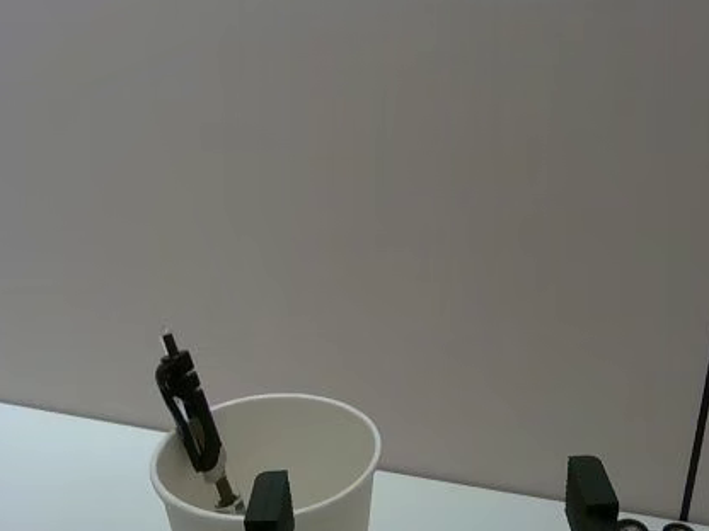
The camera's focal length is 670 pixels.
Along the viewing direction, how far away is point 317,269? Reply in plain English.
Point 317,269 sits about 416 mm away.
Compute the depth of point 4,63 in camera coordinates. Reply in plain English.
I'd say 444 mm.
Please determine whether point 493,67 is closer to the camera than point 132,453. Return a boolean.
true
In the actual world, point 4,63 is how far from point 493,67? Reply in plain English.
Around 309 mm, point to point.
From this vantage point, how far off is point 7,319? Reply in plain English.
About 517 mm from the camera.
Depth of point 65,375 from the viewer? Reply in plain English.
Around 515 mm.
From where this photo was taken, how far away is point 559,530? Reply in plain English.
379 mm.
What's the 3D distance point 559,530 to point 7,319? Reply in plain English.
Looks like 417 mm.
